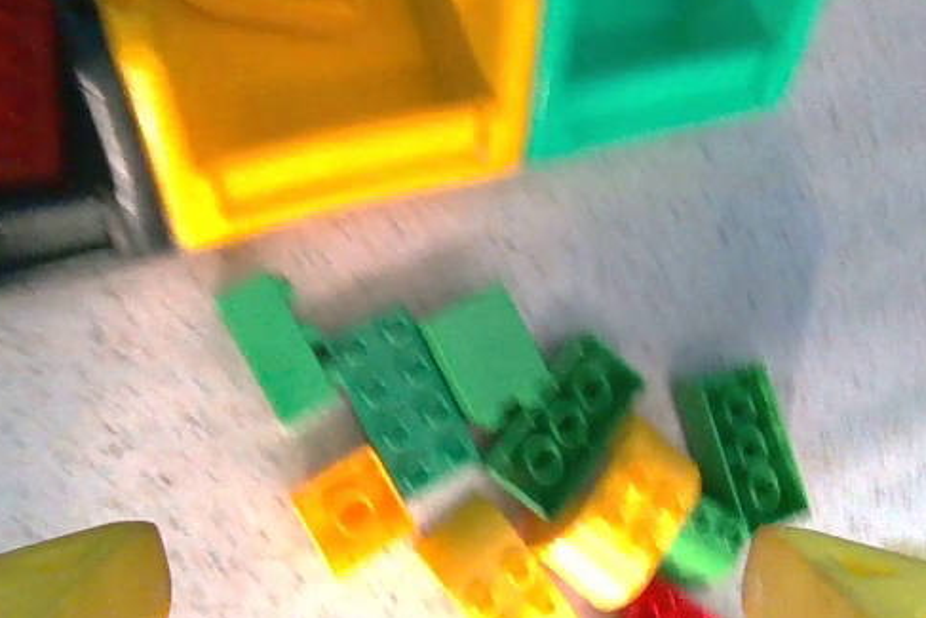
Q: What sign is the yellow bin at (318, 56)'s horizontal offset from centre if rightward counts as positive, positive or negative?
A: negative
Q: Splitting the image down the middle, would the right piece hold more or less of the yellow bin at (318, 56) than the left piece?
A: less
